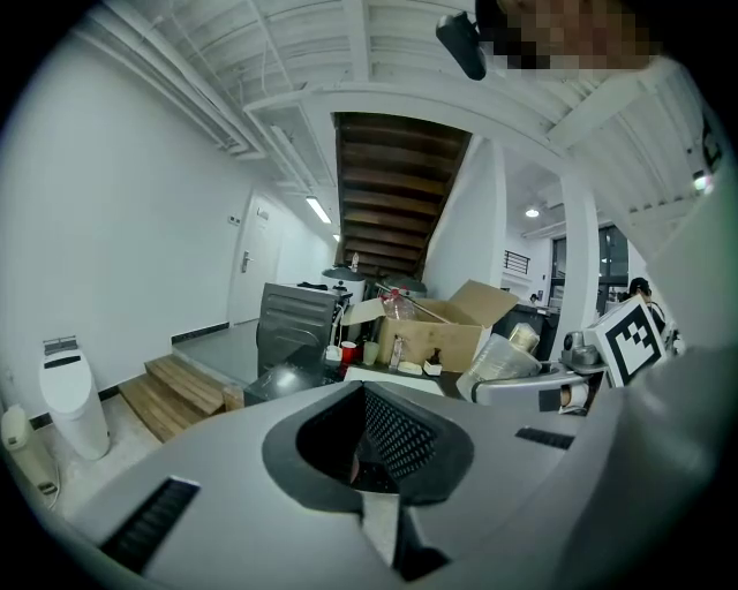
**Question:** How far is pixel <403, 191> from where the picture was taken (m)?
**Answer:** 1.873 meters or so.

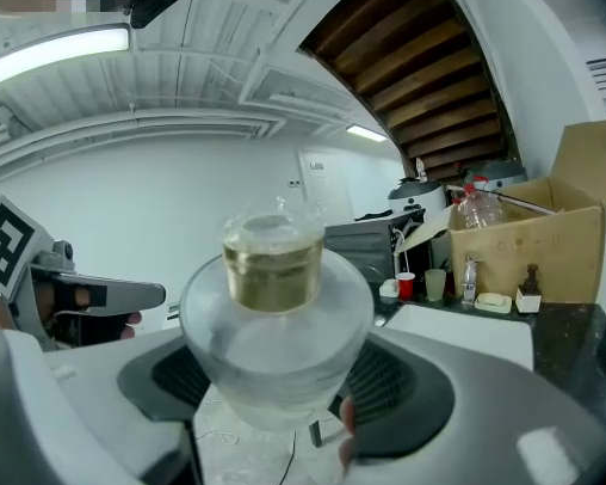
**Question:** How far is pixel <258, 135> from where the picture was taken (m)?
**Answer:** 2.285 meters or so.

